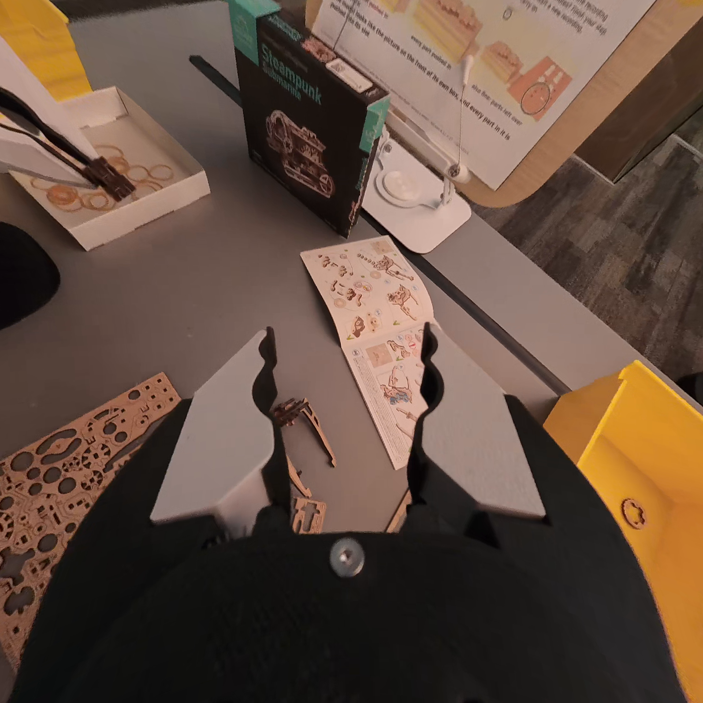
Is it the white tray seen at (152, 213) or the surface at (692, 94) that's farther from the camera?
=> It's the surface at (692, 94).
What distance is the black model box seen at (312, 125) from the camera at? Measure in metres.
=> 0.330 metres, roughly.
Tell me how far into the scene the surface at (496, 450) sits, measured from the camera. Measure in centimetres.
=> Its depth is about 7.3 centimetres.
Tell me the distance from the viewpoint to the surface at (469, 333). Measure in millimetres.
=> Looks like 416 millimetres.
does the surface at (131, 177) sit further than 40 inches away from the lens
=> no
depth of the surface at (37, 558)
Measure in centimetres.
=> It's roughly 23.7 centimetres from the lens.
